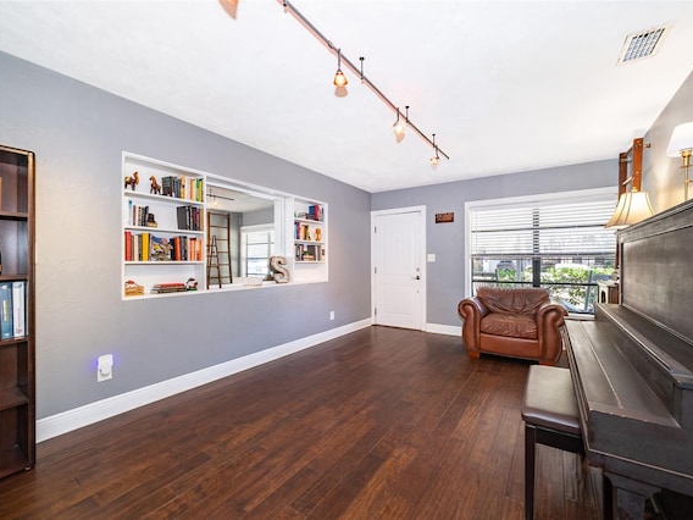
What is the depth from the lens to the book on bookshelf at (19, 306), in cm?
174.3
